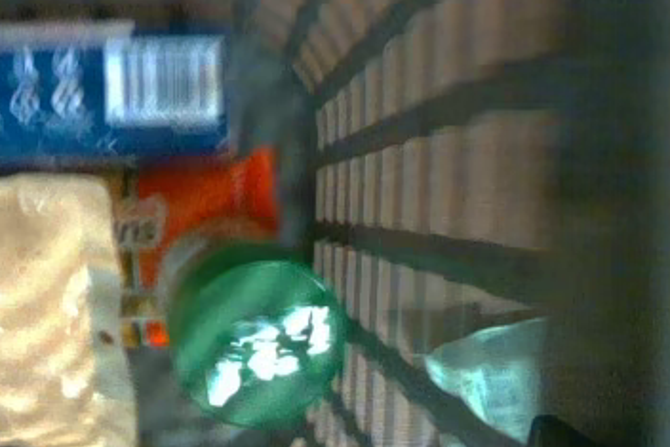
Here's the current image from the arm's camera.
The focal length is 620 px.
**Question:** Would you mind estimating how wide the green cap is?
**Answer:** about 64mm

